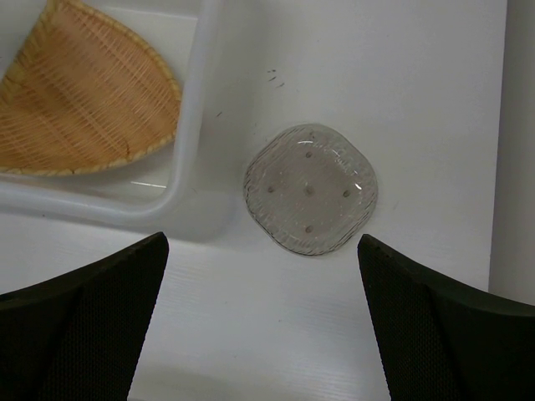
The width across the round ribbed pale-grey translucent dish near x=311, y=185 works out to 14.8 centimetres.
The distance from the camera to the plastic bin near x=135, y=194 is 38.9 centimetres.
The camera is separated from the tan-orange plate near x=89, y=96 by 38.7 centimetres.
The round ribbed pale-grey translucent dish near x=311, y=185 appears at a camera distance of 39.5 centimetres.
